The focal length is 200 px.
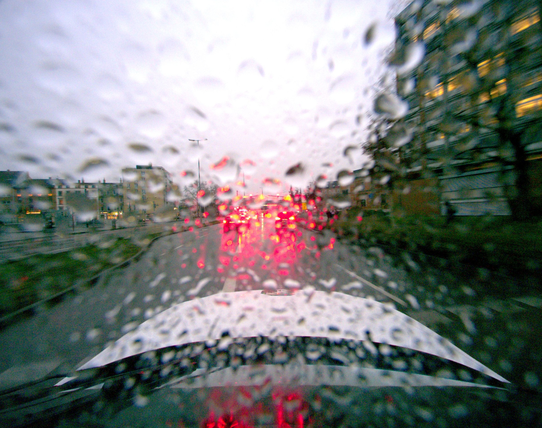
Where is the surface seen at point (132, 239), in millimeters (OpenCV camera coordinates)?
(-8268, 1550, 11790)

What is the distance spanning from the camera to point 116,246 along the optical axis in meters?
10.2

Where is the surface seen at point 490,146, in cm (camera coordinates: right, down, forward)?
(1293, -391, 1218)

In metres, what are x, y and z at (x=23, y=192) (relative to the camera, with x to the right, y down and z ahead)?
(-98.53, -7.91, 79.43)

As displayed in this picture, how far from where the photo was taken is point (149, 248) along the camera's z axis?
9.39 meters

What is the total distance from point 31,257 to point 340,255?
1159 cm

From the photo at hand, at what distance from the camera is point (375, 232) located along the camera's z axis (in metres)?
10.1

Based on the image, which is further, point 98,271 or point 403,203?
point 403,203

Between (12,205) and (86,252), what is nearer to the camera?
(86,252)

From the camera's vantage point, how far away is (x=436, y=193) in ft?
80.0

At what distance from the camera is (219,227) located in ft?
61.9

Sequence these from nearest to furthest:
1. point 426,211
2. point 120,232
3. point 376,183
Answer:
1. point 376,183
2. point 426,211
3. point 120,232

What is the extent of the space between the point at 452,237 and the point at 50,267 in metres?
11.9

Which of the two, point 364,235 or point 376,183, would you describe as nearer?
point 376,183

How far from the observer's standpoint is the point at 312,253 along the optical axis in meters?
26.2

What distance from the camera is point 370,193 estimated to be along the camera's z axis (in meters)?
21.7

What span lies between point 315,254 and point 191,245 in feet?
61.7

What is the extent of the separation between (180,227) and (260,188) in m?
30.6

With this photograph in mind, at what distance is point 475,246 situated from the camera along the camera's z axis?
532 cm

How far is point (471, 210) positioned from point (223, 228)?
25863mm

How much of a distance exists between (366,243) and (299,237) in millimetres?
17142

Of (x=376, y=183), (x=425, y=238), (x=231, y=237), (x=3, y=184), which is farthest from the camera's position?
(x=3, y=184)

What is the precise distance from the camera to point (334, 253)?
24.5 feet
